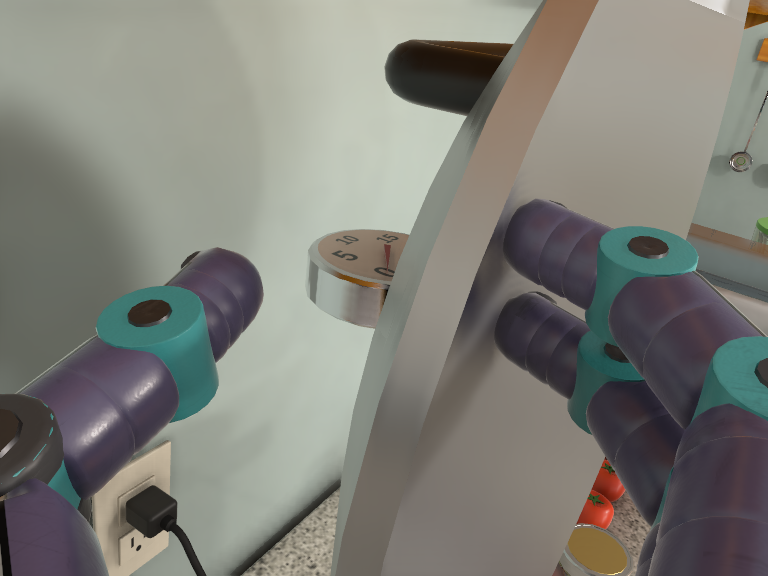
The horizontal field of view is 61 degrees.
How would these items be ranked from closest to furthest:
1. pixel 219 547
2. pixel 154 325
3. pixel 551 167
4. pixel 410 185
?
pixel 154 325, pixel 551 167, pixel 219 547, pixel 410 185

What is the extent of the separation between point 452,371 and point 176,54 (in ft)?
1.189

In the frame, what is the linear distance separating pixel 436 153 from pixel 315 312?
24.3 centimetres

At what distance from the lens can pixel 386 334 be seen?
129mm

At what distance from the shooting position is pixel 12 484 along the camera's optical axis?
7.3cm

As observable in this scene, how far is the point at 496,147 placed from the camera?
106 millimetres

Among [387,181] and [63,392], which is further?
[387,181]

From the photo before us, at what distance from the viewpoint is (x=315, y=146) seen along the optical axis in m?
0.556

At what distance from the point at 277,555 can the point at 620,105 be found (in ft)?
2.210

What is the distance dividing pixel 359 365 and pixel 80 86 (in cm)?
48.8

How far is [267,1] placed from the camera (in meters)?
0.452

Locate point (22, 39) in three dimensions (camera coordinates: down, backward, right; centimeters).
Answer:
(-12.2, -32.4, -17.8)

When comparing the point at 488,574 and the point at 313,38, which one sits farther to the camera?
the point at 313,38

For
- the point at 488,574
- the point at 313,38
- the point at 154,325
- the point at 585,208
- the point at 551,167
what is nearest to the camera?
the point at 154,325

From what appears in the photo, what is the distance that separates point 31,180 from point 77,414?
0.318 m

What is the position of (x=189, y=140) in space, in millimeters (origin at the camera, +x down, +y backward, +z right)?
(-98, -437, -129)

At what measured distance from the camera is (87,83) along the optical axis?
36.1cm

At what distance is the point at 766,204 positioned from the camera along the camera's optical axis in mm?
2588

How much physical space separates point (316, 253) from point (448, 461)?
167 mm

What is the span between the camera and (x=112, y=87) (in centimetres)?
37.5

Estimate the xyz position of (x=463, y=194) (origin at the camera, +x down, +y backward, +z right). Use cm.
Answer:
(-1.5, -10.6, 1.3)

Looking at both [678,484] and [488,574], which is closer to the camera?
[678,484]

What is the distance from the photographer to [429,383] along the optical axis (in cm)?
10.4
